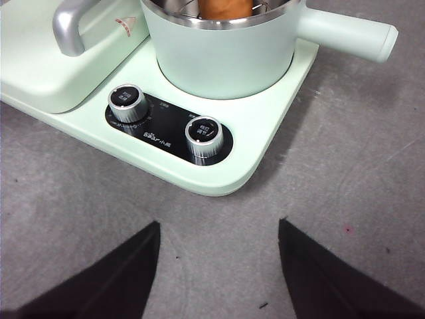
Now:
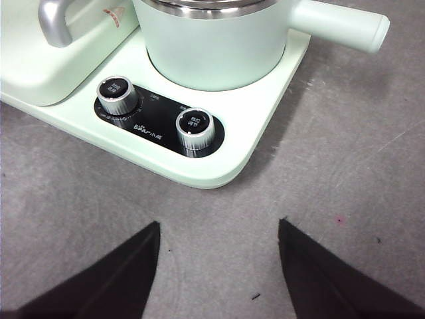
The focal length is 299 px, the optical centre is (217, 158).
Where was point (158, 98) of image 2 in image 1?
[168, 106]
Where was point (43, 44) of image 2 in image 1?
[56, 53]
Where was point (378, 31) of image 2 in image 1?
[386, 42]
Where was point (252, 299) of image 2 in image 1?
[259, 308]
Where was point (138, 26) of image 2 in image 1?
[148, 36]
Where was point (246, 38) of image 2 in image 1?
[255, 48]
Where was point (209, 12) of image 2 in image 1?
[218, 23]
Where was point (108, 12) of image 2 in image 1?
[120, 22]
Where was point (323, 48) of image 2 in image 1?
[332, 57]
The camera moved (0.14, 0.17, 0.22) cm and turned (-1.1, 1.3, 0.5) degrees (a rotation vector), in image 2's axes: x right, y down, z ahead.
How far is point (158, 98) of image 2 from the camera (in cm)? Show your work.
In image 1: (168, 106)
Lens distortion: small
Without the rotation = (168, 106) rotated by (1.1, -1.3, -0.5) degrees = (160, 100)
Disparity in x = 160 - 158 = 2 px, too small to triangulate
Estimated depth ~ 29.8 cm
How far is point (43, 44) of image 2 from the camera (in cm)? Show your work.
In image 1: (56, 53)
Lens distortion: small
Without the rotation = (56, 53) rotated by (1.1, -1.3, -0.5) degrees = (45, 47)
Disparity in y = 47 - 44 = 3 px, too small to triangulate
Estimated depth ~ 29.3 cm
